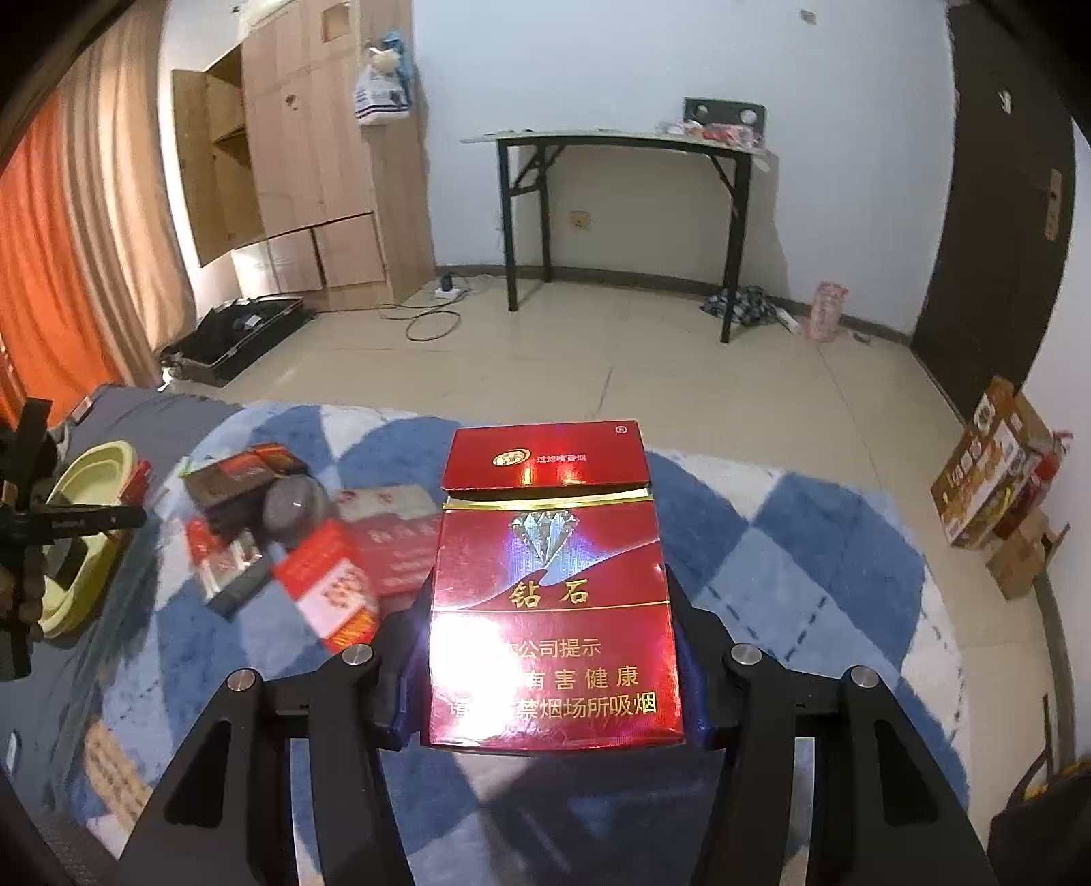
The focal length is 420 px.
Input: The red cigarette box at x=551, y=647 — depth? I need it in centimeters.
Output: 8.7 centimeters
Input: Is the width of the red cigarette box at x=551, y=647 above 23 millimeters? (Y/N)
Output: Y
